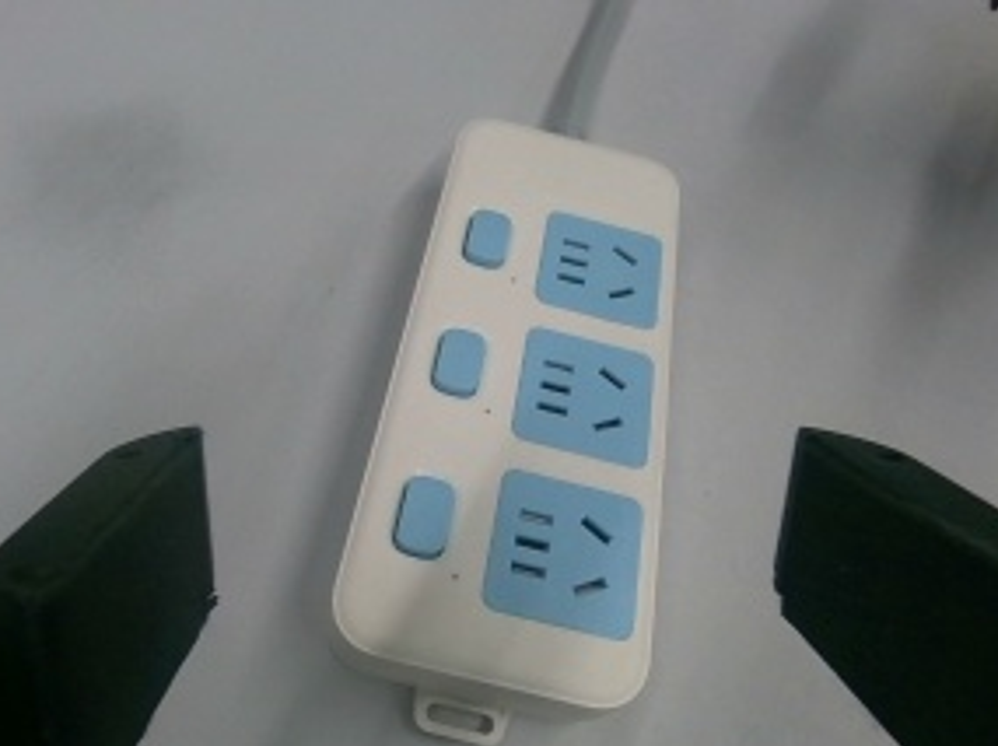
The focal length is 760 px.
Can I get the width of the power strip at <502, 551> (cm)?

6.8 cm

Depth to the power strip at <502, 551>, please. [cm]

17.2 cm

